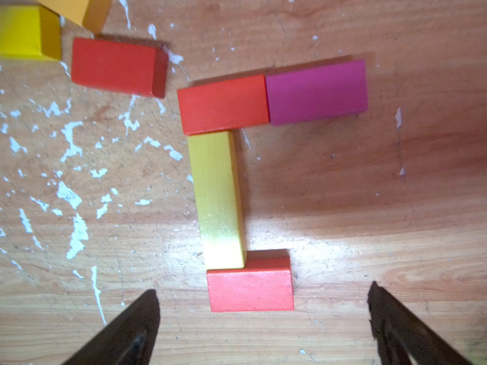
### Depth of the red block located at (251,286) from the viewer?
152 mm.

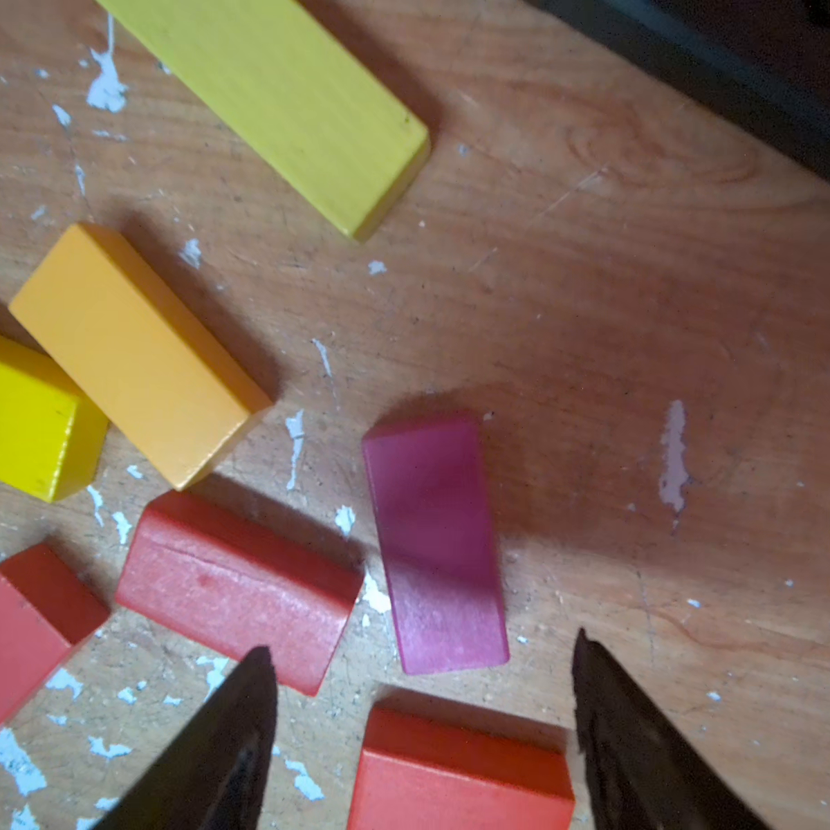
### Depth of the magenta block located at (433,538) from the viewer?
115 mm.

